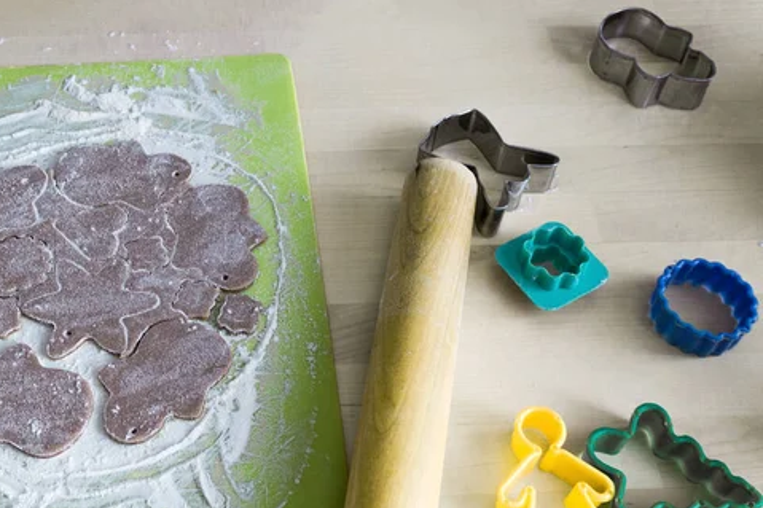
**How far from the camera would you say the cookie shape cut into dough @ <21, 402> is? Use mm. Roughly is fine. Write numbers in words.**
seven hundred twenty-one millimetres

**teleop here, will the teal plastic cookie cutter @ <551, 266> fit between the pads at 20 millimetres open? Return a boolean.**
false

